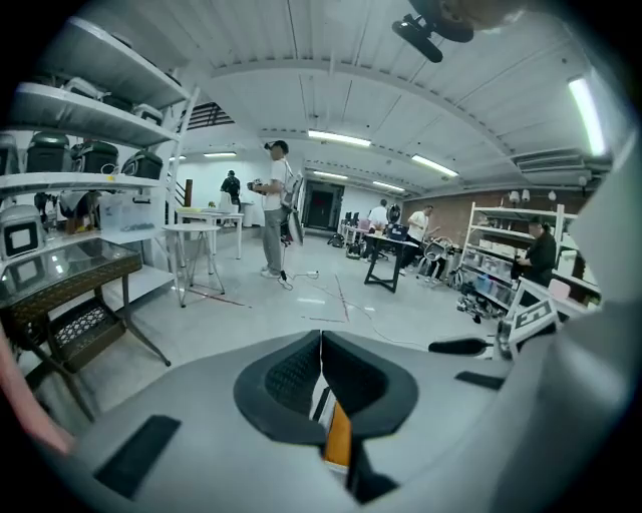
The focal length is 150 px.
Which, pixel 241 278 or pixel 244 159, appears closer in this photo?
pixel 241 278

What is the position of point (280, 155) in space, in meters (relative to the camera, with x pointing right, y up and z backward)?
(-0.462, 1.186, -1.561)

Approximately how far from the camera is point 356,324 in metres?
1.31

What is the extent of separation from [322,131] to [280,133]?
1.43 meters

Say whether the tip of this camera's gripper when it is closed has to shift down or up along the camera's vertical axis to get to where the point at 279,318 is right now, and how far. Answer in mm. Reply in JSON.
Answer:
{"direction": "down", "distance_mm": 479}

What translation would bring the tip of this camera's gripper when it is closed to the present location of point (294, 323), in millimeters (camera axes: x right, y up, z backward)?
(-221, -507, -1096)

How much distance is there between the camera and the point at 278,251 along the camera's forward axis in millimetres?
1904

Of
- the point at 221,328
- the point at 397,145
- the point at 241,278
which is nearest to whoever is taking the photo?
the point at 221,328

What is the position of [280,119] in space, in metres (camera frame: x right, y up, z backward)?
(-0.871, 3.039, -2.625)

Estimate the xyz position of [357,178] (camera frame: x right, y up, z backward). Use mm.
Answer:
(1377, 2843, -5096)

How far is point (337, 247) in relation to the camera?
509.0 cm

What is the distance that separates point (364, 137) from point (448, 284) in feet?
12.88

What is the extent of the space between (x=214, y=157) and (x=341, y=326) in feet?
20.55

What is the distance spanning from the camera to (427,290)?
2.39m

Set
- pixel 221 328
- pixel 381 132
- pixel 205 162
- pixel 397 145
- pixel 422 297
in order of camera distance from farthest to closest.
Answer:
pixel 205 162 → pixel 397 145 → pixel 381 132 → pixel 422 297 → pixel 221 328

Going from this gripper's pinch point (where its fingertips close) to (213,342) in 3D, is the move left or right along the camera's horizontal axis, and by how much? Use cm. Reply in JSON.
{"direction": "left", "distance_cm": 72.5}

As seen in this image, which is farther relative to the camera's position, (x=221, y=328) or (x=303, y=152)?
(x=303, y=152)

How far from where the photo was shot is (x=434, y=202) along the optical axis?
4685mm

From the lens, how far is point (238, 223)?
2282mm

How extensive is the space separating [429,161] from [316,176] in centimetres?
360.4

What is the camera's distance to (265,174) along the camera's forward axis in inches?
175.33

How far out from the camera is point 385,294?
2.05 meters

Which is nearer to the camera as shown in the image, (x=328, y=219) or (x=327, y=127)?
(x=327, y=127)

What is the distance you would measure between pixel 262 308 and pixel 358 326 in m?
0.90

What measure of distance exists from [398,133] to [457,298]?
3501mm

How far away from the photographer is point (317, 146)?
3.82 meters

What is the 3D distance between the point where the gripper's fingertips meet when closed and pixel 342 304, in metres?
1.61
